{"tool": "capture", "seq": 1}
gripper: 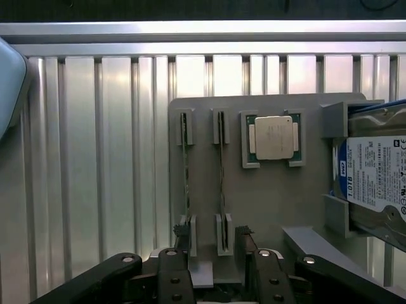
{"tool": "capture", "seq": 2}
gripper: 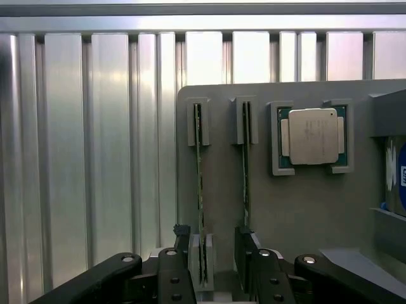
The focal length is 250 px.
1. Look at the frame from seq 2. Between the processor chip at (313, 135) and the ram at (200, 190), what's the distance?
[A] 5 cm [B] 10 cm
[B]
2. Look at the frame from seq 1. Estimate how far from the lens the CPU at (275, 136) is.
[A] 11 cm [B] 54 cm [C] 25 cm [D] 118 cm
[C]
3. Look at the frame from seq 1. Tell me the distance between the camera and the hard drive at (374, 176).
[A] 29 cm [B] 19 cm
[B]
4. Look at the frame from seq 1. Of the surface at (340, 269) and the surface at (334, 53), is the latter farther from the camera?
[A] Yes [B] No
[A]
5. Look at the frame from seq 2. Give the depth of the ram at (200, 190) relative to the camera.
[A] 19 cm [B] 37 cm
[A]
